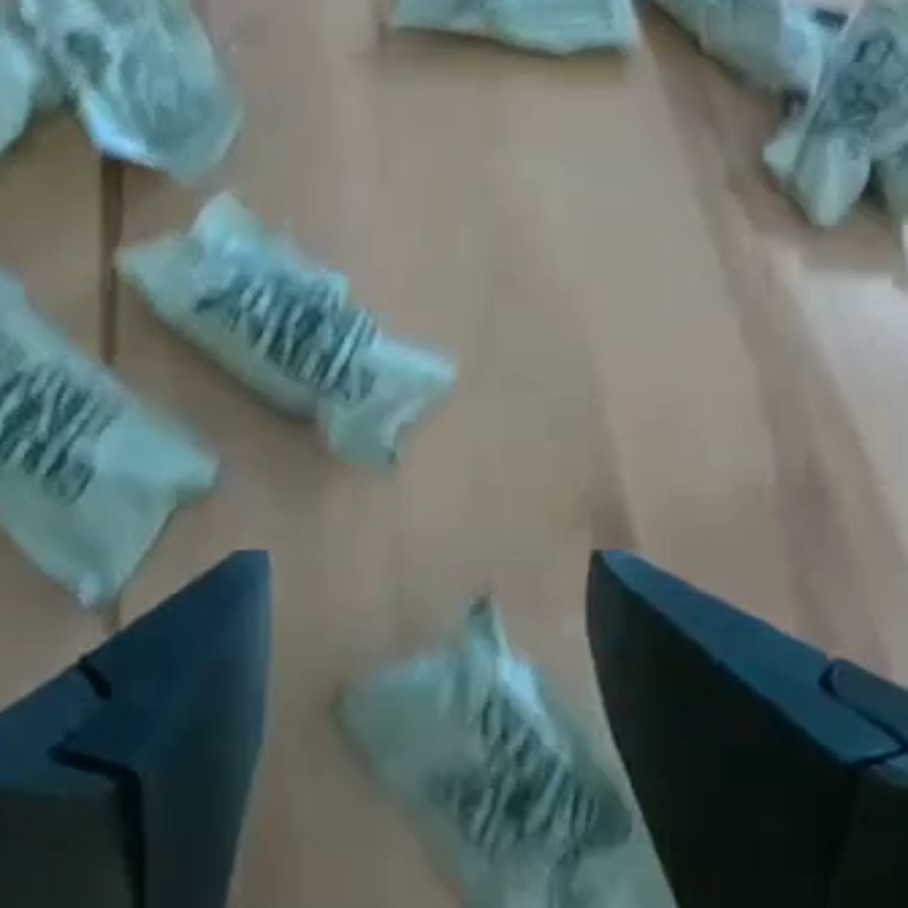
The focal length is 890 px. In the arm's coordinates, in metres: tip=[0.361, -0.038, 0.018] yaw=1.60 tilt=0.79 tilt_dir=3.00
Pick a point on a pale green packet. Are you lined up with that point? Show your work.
Pale green packet: pixel (464, 735)
Going straight down, the gripper lands at: (401, 644)
Offset right in the image ≈ 0.008 m
Offset up in the image ≈ -0.013 m
Image right, in the arm's axes = (cos(yaw), sin(yaw)) = (cos(1.60), sin(1.60)) = (-0.029, 1.000)
Image up, in the arm's axes = (-sin(yaw), cos(yaw)) = (-1.000, -0.029)
Move = offset right · image right + offset up · image up = 0.008 · (-0.029, 1.000) + (-0.013) · (-1.000, -0.029) = (0.013, 0.008) m
New position = tip + move = (0.361, -0.038) + (0.013, 0.008) = (0.374, -0.030) m
Distance to move = √(0.013² + 0.008²) = 0.015 m
Lined up (within 0.02 m)? 0.015 < 0.02, so yes
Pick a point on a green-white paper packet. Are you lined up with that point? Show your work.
Green-white paper packet: pixel (79, 467)
Going straight down, the gripper lands at: (401, 644)
Offset right in the image ≈ -0.049 m
Offset up in the image ≈ 0.022 m
Image right, in the arm's axes = (cos(yaw), sin(yaw)) = (cos(1.60), sin(1.60)) = (-0.029, 1.000)
Image up, in the arm's axes = (-sin(yaw), cos(yaw)) = (-1.000, -0.029)
Move = offset right · image right + offset up · image up = -0.049 · (-0.029, 1.000) + 0.022 · (-1.000, -0.029) = (-0.021, -0.050) m
New position = tip + move = (0.361, -0.038) + (-0.021, -0.050) = (0.340, -0.088) m
Distance to move = √((-0.021)² + (-0.050)²) = 0.054 m
Lined up (within 0.02 m)? 0.054 ≥ 0.02, so no
